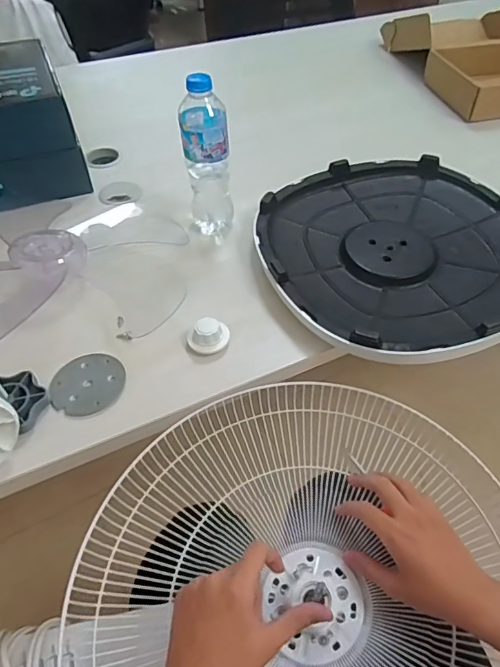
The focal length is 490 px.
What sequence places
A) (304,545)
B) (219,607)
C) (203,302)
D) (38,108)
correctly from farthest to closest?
1. (38,108)
2. (203,302)
3. (304,545)
4. (219,607)

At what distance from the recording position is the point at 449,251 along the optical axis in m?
0.686

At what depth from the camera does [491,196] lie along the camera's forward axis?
73.4cm

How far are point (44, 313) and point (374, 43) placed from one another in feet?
3.672

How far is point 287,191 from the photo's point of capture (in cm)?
76.3

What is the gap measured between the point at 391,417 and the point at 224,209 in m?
0.395

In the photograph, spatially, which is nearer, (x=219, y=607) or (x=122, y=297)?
(x=219, y=607)

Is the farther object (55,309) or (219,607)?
(55,309)

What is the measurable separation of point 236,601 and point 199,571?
130 mm

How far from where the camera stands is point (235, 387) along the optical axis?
0.575 m

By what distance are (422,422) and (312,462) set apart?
0.446ft

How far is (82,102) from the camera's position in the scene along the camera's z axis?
1.141 m

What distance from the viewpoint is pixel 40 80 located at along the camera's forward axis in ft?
2.463

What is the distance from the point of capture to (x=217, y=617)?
0.394 metres

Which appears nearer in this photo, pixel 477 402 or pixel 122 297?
pixel 122 297

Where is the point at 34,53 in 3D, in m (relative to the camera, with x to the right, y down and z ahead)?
(-0.350, -0.461, 0.826)

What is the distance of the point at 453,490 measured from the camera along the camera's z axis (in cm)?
53.1

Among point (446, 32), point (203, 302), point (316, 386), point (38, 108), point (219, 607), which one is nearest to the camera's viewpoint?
point (219, 607)

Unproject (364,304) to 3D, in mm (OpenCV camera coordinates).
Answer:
(152, -39, 631)

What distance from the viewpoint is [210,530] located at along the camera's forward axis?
21.10 inches

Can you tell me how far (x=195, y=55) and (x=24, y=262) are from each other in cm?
102.4

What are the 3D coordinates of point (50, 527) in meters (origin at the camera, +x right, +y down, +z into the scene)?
(-0.463, 0.453, 1.197)

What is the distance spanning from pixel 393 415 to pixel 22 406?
411 millimetres
